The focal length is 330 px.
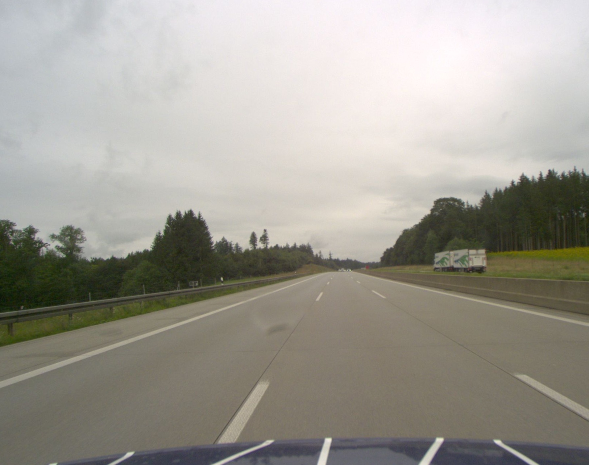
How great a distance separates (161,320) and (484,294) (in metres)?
14.7

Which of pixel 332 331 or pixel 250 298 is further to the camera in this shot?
pixel 250 298

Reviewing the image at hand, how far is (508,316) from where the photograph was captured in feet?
30.9

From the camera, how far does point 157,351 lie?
7435mm

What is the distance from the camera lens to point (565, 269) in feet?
124

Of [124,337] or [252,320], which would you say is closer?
[124,337]

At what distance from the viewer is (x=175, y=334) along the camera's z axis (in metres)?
9.60

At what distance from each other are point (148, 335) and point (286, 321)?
4.08 metres

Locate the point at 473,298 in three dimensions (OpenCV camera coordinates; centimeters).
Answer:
(860, 313, 1474)

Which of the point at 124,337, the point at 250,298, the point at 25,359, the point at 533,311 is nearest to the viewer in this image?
the point at 25,359

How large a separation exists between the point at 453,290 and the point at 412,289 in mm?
3049

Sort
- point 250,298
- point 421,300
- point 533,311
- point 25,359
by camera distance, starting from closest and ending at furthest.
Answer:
point 25,359 < point 533,311 < point 421,300 < point 250,298

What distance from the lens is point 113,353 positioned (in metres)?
7.74

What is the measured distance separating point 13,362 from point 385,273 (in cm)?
4777

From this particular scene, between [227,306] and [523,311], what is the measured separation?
1279 cm

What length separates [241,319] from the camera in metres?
11.8

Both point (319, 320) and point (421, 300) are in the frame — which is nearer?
point (319, 320)

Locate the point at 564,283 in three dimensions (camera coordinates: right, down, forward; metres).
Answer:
(9.03, 1.65, 9.99)

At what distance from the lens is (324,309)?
1333 cm

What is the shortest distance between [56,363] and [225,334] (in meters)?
3.60

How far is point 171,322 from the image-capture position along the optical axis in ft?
38.8

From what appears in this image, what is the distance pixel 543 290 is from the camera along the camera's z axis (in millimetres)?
10861

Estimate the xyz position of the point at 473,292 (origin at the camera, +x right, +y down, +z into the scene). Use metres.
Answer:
(9.72, 3.22, 16.72)
